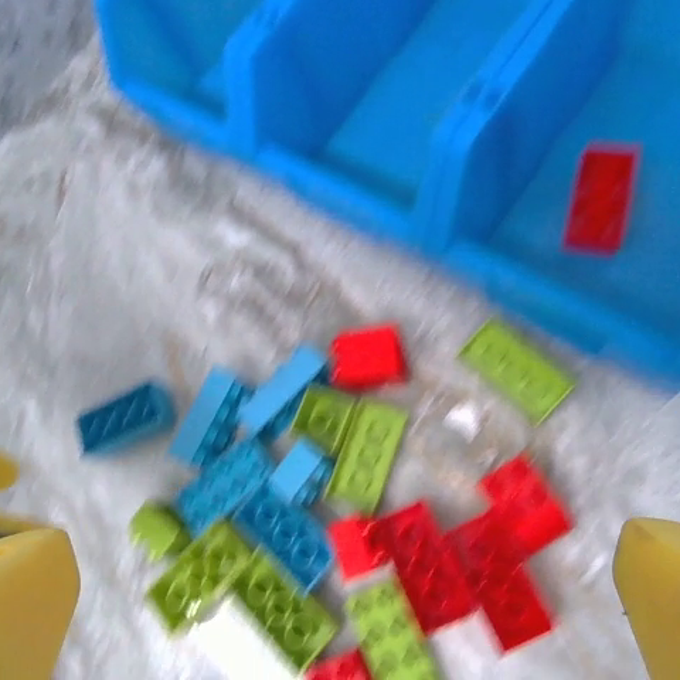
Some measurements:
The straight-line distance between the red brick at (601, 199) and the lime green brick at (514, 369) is 11.6 centimeters.
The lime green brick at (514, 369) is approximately 3.4 centimeters in width.
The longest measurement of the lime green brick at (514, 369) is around 6.5 centimeters.
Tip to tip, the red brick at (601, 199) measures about 7.0 centimeters.
